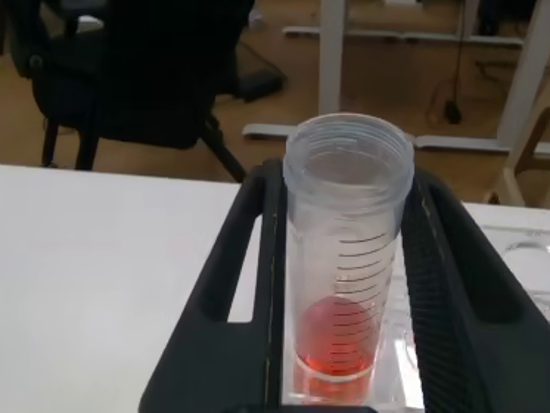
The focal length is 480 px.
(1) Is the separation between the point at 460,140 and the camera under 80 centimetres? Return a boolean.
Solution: False
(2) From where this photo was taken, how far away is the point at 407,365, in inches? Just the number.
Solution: 8.2
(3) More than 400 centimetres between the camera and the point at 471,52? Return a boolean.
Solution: False
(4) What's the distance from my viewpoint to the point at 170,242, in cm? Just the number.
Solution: 28.7
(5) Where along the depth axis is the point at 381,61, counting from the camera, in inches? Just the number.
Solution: 83.9
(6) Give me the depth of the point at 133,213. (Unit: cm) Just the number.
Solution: 30.8
